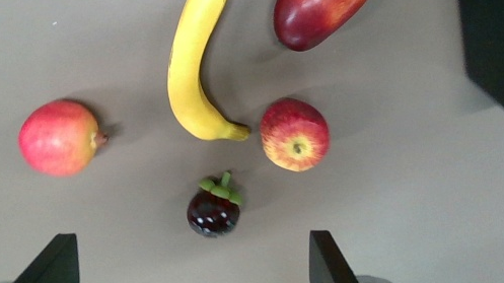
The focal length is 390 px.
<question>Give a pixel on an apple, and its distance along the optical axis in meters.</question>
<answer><293, 134>, 0.389 meters</answer>
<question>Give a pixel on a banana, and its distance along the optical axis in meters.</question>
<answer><195, 58>, 0.388 meters</answer>
